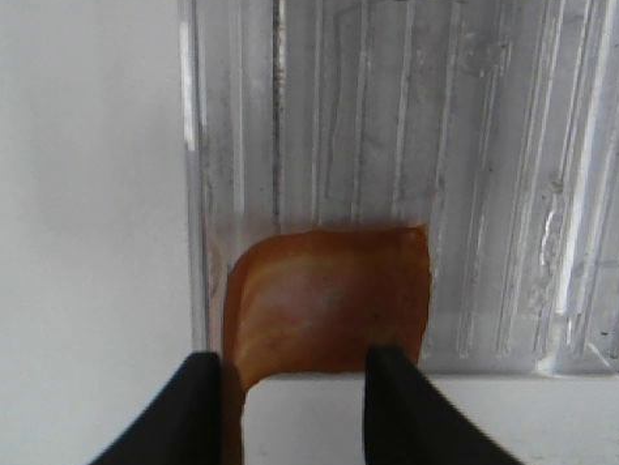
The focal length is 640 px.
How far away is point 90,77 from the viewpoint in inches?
6.25

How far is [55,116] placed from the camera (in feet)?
0.53

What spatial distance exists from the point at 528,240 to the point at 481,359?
0.127 ft

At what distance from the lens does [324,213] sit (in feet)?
0.57

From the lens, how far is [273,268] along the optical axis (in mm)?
170

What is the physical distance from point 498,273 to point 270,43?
0.291 ft

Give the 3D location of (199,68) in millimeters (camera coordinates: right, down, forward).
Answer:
(-27, -41, 159)

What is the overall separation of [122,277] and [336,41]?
0.09 metres

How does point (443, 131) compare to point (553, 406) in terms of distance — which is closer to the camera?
point (443, 131)

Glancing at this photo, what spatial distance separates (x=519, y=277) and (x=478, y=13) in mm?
73

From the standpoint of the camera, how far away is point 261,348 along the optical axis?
0.18m

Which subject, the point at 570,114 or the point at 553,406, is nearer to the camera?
the point at 570,114

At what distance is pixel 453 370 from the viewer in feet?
0.64

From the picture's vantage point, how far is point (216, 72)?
0.16 metres

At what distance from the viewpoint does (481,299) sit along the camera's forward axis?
0.19 meters

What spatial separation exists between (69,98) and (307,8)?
0.06 m

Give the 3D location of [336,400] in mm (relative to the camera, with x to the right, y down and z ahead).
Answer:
(8, 51, 196)

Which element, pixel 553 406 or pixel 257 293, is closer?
pixel 257 293

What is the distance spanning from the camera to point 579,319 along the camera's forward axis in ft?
0.62

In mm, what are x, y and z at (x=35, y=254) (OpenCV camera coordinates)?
(-74, 6, 174)

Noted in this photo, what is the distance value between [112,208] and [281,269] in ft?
0.16
